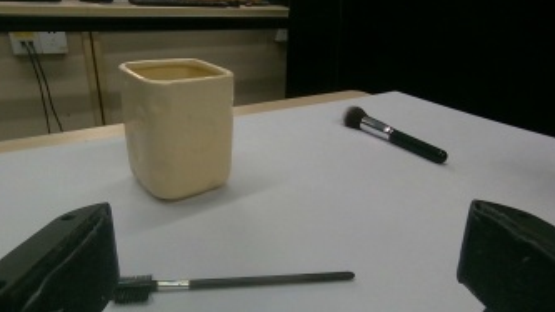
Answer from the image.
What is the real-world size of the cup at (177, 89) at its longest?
13.5 centimeters
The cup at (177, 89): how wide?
9.2 centimeters
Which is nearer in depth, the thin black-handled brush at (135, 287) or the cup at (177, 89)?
the thin black-handled brush
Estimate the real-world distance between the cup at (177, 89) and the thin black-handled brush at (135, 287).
14.7 centimeters
